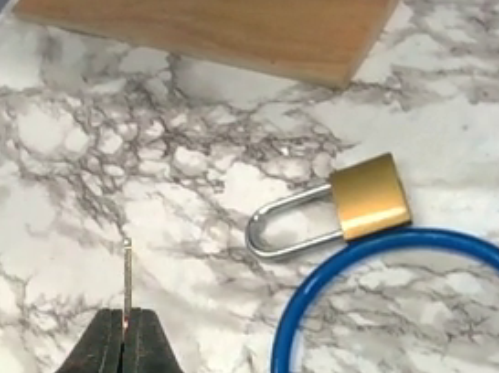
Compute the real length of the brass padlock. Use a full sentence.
Judging from the image, the brass padlock is about 11.7 centimetres long.
